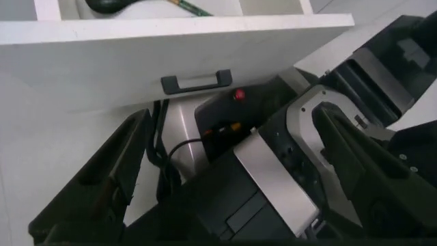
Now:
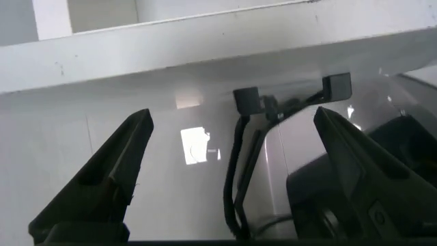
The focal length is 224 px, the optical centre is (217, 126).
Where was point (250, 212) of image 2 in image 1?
[168, 141]
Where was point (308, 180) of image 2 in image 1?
[212, 112]
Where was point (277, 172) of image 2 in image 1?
[188, 106]
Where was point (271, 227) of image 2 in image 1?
[185, 148]
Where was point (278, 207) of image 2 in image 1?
[190, 135]
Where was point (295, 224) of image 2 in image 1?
[205, 148]
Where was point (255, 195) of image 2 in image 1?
[171, 127]
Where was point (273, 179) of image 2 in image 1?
[185, 112]
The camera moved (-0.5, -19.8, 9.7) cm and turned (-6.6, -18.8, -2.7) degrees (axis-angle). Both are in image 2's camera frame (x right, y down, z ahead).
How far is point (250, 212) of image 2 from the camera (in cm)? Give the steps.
In image 1: (168, 141)
Lens distortion: small
Without the rotation = (168, 141) rotated by (6.6, 18.8, 2.7) degrees = (242, 114)
Disparity in y = 114 - 212 = -98 px
Pixels from centre = 114 - 126 = -12 px
Depth = (focal length × move down - pixels from centre × move ahead) / disparity = (224 × (-19.8) - (-12) × 9.7) / (-98) = (-4435.2 - (-116.4)) / (-98) = -4318.8 / (-98) = 44.1 cm
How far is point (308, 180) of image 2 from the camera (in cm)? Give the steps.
In image 1: (212, 112)
Lens distortion: small
Without the rotation = (212, 112) rotated by (6.6, 18.8, 2.7) degrees = (290, 86)
Disparity in y = 86 - 180 = -94 px
Pixels from centre = 86 - 126 = -40 px
Depth = (focal length × move down - pixels from centre × move ahead) / disparity = (224 × (-19.8) - (-40) × 9.7) / (-94) = (-4435.2 - (-388)) / (-94) = -4047.2 / (-94) = 43.1 cm
